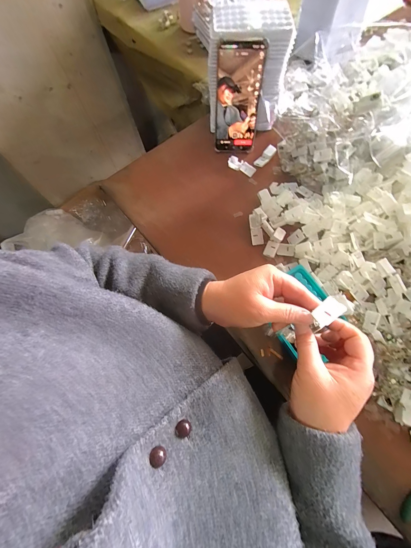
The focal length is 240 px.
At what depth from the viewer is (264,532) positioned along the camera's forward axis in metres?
0.18

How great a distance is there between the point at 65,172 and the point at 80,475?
3.392 feet

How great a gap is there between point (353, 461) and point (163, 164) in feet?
1.70

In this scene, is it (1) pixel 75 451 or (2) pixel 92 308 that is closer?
(1) pixel 75 451

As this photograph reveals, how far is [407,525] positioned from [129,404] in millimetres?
368

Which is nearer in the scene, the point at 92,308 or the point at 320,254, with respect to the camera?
the point at 92,308

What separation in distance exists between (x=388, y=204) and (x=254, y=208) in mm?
209

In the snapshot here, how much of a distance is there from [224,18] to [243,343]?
514 millimetres

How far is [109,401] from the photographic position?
195 millimetres

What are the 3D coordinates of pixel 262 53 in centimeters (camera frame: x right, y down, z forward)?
(8.9, -34.5, 37.0)

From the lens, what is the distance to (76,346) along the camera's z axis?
0.19 meters

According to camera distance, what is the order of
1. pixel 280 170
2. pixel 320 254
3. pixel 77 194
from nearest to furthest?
pixel 320 254 < pixel 280 170 < pixel 77 194

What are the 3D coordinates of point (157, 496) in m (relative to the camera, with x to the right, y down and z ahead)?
(-0.036, 0.168, 0.178)

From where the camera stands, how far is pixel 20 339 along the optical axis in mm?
168

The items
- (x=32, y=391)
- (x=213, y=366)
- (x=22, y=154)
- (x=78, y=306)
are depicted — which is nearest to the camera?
(x=32, y=391)

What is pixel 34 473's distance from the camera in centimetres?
14.2

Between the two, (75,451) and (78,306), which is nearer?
(75,451)

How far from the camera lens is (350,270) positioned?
373 millimetres

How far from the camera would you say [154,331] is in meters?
0.24

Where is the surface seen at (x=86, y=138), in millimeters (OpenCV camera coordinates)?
(-438, -496, 868)

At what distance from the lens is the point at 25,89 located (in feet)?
2.17

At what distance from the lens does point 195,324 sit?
288 millimetres

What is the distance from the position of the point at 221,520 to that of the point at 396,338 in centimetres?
31.8
